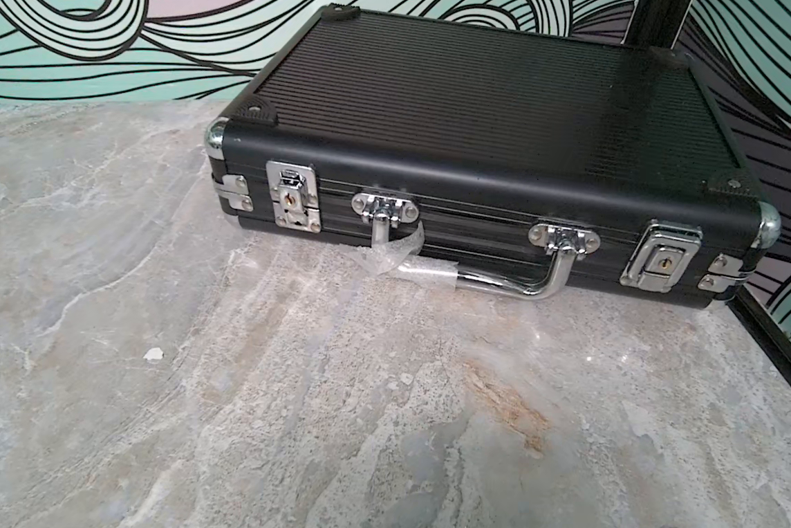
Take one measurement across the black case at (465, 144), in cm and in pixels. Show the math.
Real size ≈ 29.0 cm
Edge pixels: (225, 109), (760, 189)
Size in the image = sqrt((760 - 225)^2 + (189 - 109)^2) = 541 px
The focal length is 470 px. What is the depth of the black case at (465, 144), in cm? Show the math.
Distance from the camera = focal length * real size / size in the image = 470 * 29.0 / 541 = 25.2 cm
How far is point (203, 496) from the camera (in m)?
0.182
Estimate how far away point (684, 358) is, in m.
0.254
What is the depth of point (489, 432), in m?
0.214
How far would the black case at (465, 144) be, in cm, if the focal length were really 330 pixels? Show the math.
Distance from the camera = focal length * real size / size in the image = 330 * 29.0 / 541 = 17.7 cm
